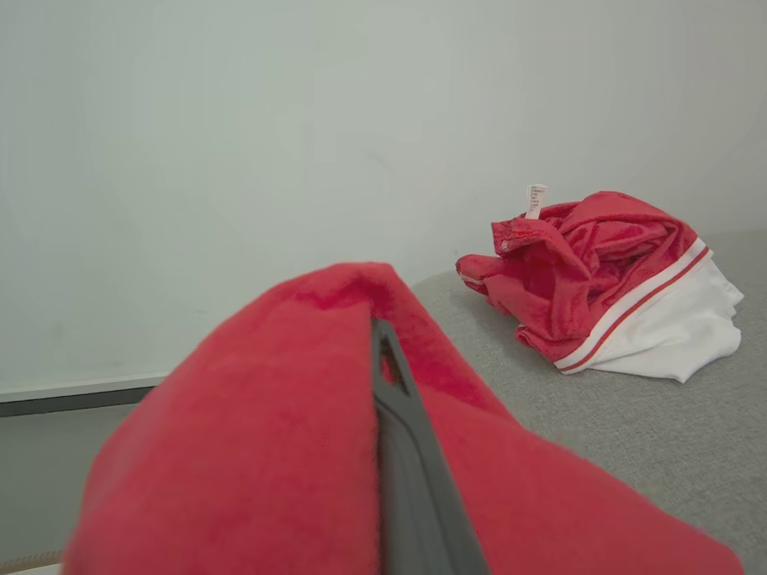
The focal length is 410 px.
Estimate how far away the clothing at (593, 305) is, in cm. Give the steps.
Actual size ≈ 14.1 cm
Endpoints: (543, 354), (682, 222)
Size in pixels = sqrt((682 - 543)^2 + (354 - 222)^2) = 192 px
Depth = focal length * actual size / size in pixels = 410 * 14.1 / 192 = 30.1 cm
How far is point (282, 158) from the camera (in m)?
0.633
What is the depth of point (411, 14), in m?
0.548
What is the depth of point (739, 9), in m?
0.548
